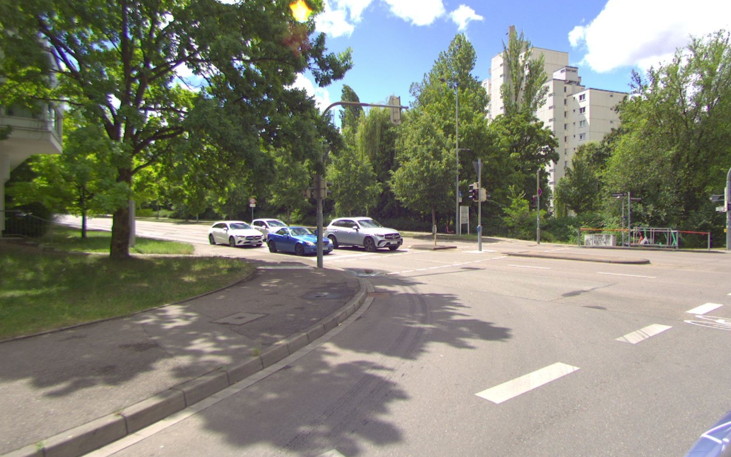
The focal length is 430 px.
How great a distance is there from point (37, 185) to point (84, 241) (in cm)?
377

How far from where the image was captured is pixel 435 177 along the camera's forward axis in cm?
3205

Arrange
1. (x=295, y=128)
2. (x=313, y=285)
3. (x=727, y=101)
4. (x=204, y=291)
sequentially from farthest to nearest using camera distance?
1. (x=727, y=101)
2. (x=295, y=128)
3. (x=313, y=285)
4. (x=204, y=291)

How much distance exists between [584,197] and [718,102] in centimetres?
1799

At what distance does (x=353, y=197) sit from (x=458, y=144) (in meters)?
9.71

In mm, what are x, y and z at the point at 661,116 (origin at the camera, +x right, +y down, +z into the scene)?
(23540, -8604, 33882)

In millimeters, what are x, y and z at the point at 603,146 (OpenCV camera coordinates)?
(27351, -9128, 48984)

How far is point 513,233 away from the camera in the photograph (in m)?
31.7

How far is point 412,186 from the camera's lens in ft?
102

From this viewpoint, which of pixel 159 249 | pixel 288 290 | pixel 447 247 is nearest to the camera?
pixel 288 290

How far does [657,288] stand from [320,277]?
7816 millimetres

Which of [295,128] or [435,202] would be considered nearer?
[295,128]

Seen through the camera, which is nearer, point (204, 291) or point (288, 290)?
point (204, 291)

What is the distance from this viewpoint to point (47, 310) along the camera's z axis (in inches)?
248

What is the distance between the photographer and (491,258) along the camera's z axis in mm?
16990

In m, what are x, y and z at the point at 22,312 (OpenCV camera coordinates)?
(-4.75, 1.12, 6.04)

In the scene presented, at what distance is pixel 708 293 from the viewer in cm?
919

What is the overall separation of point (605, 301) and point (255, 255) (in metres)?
13.2

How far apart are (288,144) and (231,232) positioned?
545 inches

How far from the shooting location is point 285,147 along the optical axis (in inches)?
472

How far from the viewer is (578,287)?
32.7 feet

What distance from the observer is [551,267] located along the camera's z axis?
13.7m

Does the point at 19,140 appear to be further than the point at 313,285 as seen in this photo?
Yes
